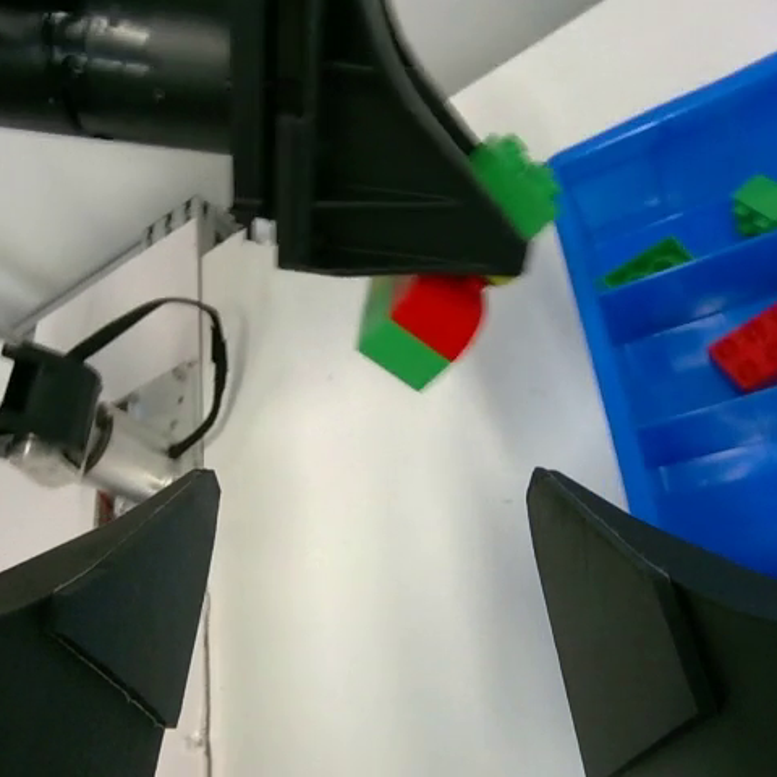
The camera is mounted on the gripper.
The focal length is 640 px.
**Question:** How far are the tips of the gripper jaws from the green brick at pixel [522, 185]?
**Answer:** Around 13.7 cm.

**Question:** If you want to line up with the blue tray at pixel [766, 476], is it a left or a right move?
**Answer:** Right.

**Question:** camera to the blue tray distance pls
**Answer:** Around 32.0 cm.

